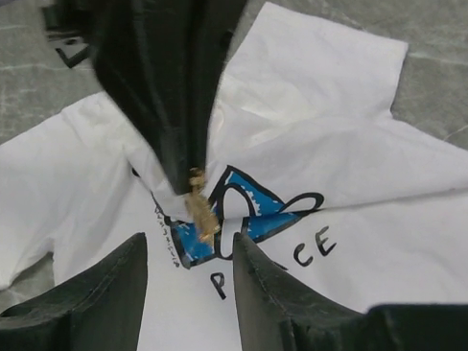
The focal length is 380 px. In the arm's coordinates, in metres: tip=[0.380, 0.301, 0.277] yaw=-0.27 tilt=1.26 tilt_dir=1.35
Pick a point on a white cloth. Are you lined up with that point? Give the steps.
White cloth: pixel (404, 229)
Going straight down, the gripper lands at: (238, 306)
Offset right in the picture ~ 0.169 m
Offset up in the picture ~ 0.071 m
Picture right, in the arm's axes = (cos(yaw), sin(yaw)) = (cos(-0.27), sin(-0.27)) = (0.964, -0.267)
Picture up, in the arm's axes = (-sin(yaw), cos(yaw)) = (0.267, 0.964)
Move = offset right * picture right + offset up * picture up = 0.169 * (0.964, -0.267) + 0.071 * (0.267, 0.964) = (0.182, 0.023) m
Goal = tip + move = (0.380, 0.301) + (0.182, 0.023) = (0.562, 0.324) m
Length of the move = sqrt(0.182**2 + 0.023**2) = 0.183 m
Lined up (within 0.02 m)? 0.183 >= 0.02, so no
